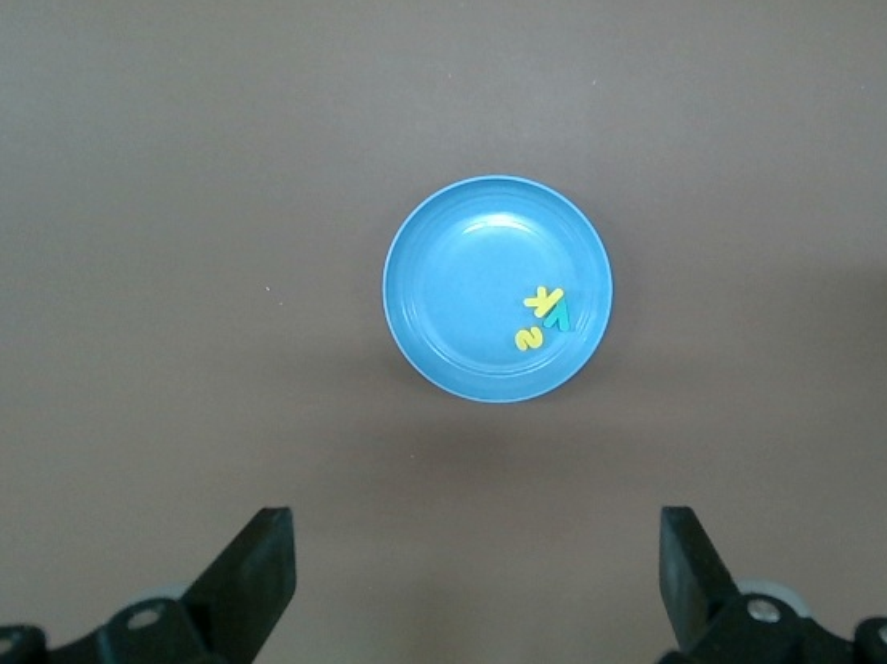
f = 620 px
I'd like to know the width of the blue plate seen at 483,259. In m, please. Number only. 0.195
